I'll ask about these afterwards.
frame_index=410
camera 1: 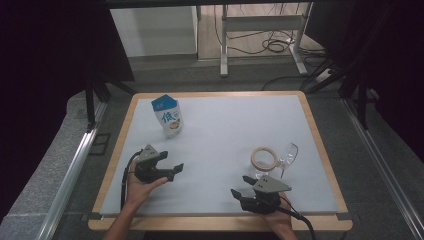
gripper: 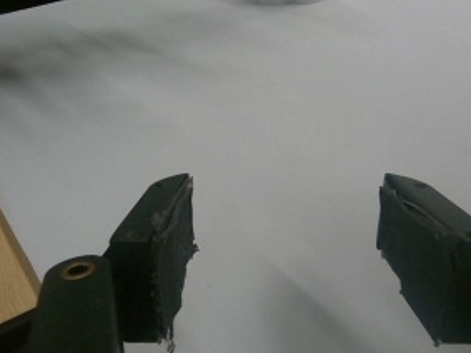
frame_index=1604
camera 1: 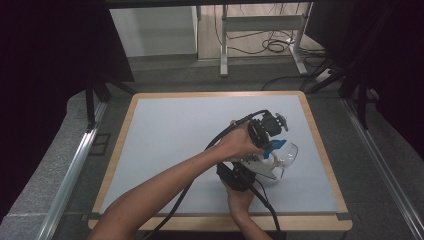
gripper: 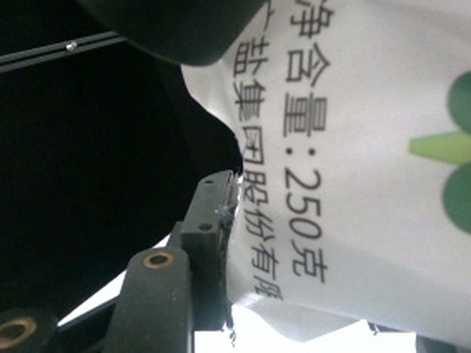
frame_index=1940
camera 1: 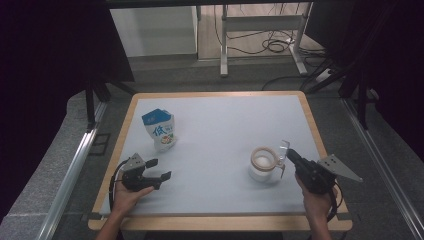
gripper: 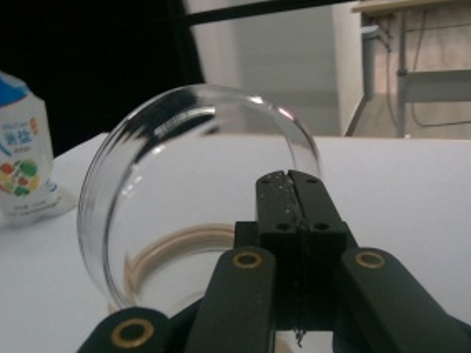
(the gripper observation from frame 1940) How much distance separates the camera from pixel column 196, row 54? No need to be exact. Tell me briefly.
Maybe 1751 millimeters.
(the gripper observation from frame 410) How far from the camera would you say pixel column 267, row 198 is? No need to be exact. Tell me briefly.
175 millimeters, roughly.
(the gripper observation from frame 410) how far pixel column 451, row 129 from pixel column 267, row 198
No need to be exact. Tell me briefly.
Estimated: 119 millimeters.
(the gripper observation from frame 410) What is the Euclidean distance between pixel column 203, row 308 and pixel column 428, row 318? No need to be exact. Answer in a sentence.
It's about 84 millimeters.
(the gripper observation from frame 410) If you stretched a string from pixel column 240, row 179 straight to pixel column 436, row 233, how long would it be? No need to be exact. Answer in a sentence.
My estimate is 123 millimeters.
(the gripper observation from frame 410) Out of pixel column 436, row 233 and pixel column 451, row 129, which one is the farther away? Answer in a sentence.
I'd go with pixel column 451, row 129.
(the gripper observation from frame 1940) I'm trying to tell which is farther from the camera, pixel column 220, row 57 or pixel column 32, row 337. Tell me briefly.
Pixel column 220, row 57, by depth.
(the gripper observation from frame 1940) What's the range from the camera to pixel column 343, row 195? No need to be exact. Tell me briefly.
Estimated at 370 millimeters.
